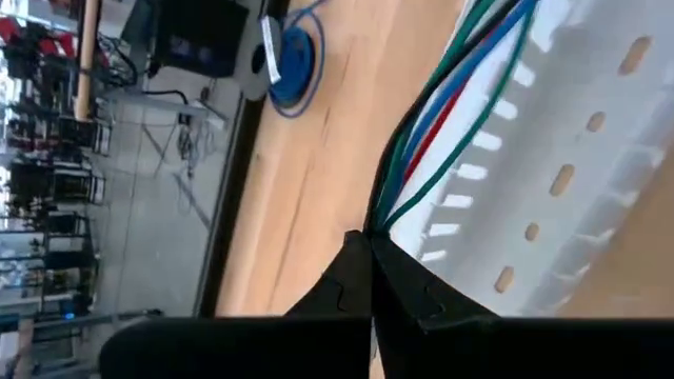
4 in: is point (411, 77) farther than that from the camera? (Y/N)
Y
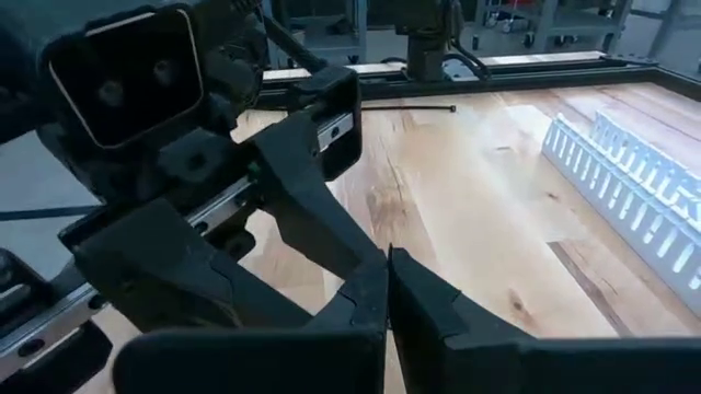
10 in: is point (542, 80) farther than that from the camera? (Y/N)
Y
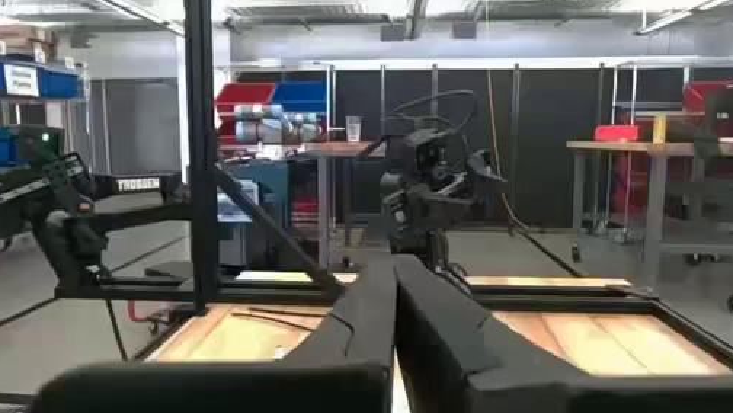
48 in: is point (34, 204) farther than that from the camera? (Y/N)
N
